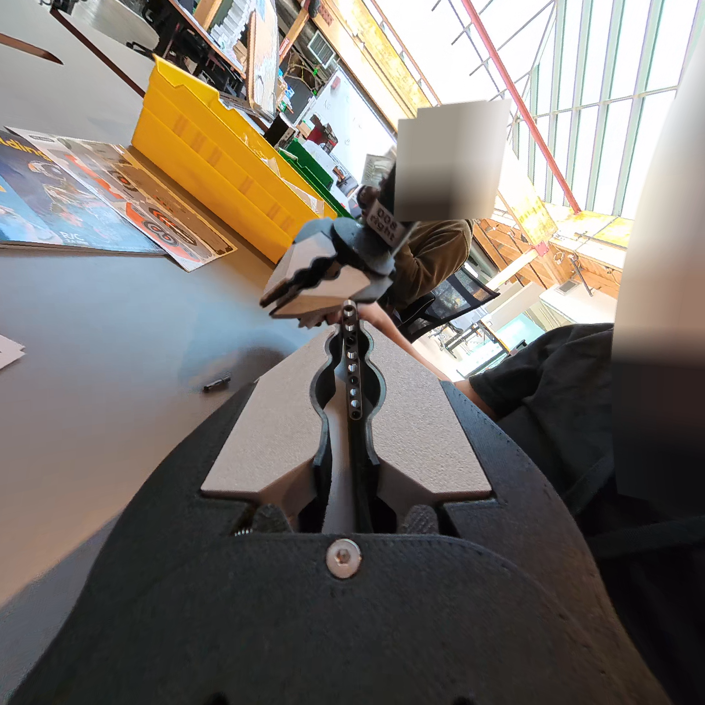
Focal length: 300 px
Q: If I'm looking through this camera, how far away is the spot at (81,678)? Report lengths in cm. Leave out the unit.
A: 3.9
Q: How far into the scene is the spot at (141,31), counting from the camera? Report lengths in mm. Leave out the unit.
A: 3861
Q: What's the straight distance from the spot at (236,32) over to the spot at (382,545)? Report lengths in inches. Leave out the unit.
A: 246.8
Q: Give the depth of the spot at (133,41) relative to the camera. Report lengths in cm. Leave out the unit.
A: 329.2
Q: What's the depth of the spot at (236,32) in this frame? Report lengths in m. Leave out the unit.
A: 4.117
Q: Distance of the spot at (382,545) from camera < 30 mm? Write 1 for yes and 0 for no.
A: 0
